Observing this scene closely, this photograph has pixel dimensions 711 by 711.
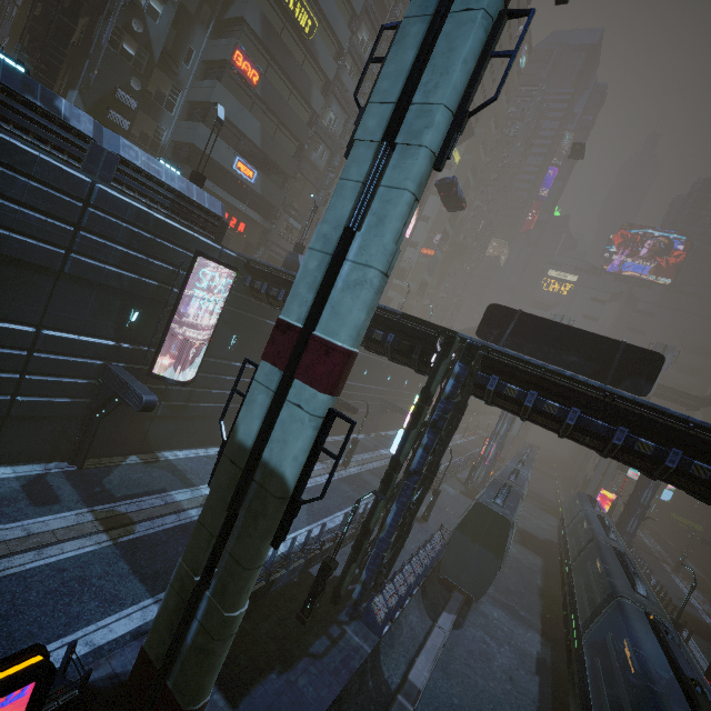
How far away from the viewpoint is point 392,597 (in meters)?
15.8

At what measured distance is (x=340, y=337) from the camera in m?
7.61

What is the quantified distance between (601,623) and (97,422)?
23838mm

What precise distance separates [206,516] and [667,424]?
42.6 ft

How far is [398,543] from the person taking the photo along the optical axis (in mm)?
15938

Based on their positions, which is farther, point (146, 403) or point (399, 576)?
point (399, 576)

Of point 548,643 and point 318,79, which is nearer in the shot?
point 548,643

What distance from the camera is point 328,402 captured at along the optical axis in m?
7.80

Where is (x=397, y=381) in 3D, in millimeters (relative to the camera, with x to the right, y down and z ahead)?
(5277, 3307, 45031)

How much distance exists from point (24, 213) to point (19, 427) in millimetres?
8429

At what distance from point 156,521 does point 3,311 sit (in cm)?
981

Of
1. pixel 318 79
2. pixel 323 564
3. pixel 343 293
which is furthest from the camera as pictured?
pixel 318 79

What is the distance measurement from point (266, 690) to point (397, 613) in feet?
23.1

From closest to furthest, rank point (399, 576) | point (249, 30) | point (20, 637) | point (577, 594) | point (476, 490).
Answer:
point (20, 637) < point (399, 576) < point (577, 594) < point (249, 30) < point (476, 490)

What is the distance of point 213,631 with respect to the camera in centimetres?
803

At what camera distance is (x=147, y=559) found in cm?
1301

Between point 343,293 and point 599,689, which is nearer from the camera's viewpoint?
point 343,293

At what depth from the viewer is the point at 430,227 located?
7881 cm

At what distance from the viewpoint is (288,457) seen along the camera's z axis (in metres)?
7.79

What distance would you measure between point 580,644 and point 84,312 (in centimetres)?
2599

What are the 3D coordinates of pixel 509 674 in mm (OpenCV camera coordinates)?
(7121, 14782, 16453)

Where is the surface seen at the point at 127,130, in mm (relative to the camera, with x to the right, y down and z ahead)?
(-14249, -14041, 22188)

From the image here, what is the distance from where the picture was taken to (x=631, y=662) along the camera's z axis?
11.6 metres
